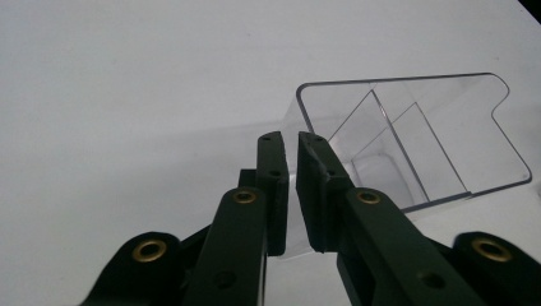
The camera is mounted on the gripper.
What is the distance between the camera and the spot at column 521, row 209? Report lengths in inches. 10 in
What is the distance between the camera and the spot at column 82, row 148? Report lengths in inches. 7 in
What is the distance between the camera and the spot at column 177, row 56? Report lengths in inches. 9 in
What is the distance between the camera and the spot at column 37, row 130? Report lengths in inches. 7 in
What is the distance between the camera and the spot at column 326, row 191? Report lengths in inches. 3 in
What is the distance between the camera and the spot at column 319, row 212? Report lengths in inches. 3 in
